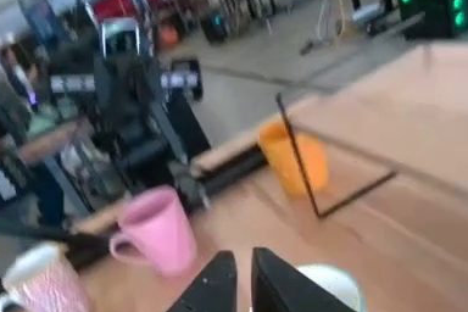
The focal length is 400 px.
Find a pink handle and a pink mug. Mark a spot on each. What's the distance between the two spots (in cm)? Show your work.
Pink handle: at (118, 240), depth ≈ 54.9 cm
Pink mug: at (154, 222), depth ≈ 51.2 cm
Difference across the image ≈ 6.0 cm
Depth difference = 54.9 - 51.2 = 3.7 cm
Distance = sqrt(difference across the image^2 + depth difference^2) = sqrt(6.0^2 + 3.7^2) = 7.0 cm
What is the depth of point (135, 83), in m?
0.450
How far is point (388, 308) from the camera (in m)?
0.376
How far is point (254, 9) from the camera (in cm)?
519.8
